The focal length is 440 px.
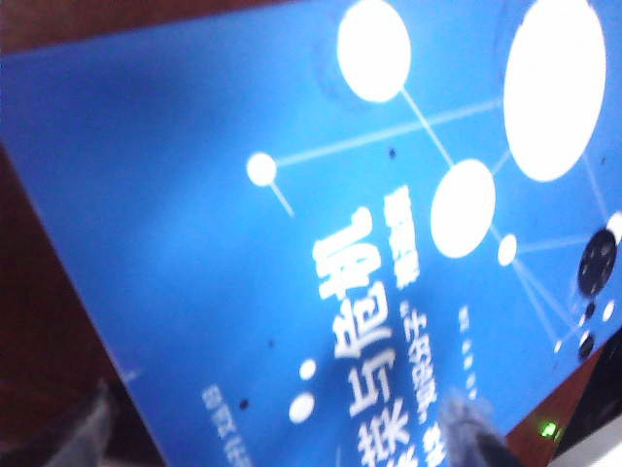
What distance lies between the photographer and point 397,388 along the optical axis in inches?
4.98

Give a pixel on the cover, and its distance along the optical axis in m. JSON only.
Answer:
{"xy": [293, 224], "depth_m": 0.093}

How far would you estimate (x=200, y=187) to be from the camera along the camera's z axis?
3.17 inches

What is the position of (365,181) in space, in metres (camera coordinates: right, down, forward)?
(0.011, -0.012, 0.101)

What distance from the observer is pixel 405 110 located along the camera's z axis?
10.2 centimetres

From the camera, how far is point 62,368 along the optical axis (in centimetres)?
9.3

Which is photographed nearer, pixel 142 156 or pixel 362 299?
pixel 142 156

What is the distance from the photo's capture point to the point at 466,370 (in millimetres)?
144

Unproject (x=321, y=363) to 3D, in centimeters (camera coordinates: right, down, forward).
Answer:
(0.0, 3.1, 10.8)

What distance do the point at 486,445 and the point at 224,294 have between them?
57mm

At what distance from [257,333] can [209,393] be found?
16 mm

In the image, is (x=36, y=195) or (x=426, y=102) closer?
(x=36, y=195)

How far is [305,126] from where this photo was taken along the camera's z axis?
0.293 feet

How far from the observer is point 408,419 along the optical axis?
0.133 m

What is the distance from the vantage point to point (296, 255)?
96 mm

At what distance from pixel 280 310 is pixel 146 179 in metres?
0.040
